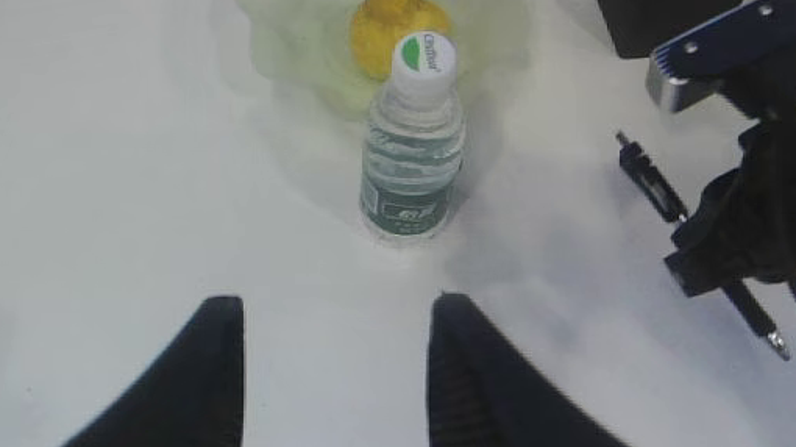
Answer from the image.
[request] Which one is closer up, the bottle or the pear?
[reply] the bottle
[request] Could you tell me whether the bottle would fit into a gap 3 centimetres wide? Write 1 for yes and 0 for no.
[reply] 0
